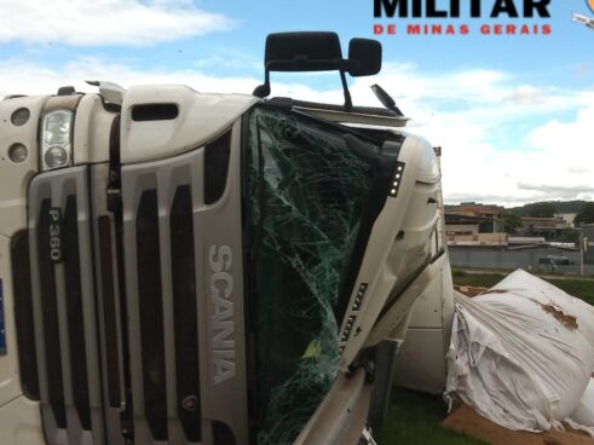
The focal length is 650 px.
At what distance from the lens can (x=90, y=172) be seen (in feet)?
7.57

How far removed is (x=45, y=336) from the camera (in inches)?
92.1

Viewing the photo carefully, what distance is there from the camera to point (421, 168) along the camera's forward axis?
8.94 feet

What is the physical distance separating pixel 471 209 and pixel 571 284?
1222 inches

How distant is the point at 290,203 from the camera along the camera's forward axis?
92.8 inches

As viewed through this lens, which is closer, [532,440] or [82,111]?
[82,111]

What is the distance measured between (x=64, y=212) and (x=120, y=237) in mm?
217

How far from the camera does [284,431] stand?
233cm

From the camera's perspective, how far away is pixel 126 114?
2.32 m

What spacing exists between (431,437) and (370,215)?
3324 mm

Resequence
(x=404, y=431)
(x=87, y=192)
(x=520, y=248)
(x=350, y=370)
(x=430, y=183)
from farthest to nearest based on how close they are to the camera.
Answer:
(x=520, y=248), (x=404, y=431), (x=350, y=370), (x=430, y=183), (x=87, y=192)

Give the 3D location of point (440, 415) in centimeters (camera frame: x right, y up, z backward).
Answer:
(135, -181, -602)

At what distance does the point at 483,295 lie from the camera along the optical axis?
8.02 m

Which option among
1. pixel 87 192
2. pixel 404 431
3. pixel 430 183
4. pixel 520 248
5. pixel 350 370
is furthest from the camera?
pixel 520 248

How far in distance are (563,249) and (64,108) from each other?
52986mm

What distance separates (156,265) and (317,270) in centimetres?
59

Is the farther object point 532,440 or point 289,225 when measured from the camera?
point 532,440

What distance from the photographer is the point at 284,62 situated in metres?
3.00

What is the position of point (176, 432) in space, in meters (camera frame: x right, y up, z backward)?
(-0.42, -0.73, -2.25)

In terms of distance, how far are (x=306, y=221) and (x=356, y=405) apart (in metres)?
1.44

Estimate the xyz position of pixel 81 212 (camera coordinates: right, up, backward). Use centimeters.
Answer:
(-76, 4, -229)

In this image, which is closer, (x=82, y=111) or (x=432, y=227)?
(x=82, y=111)

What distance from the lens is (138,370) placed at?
226cm
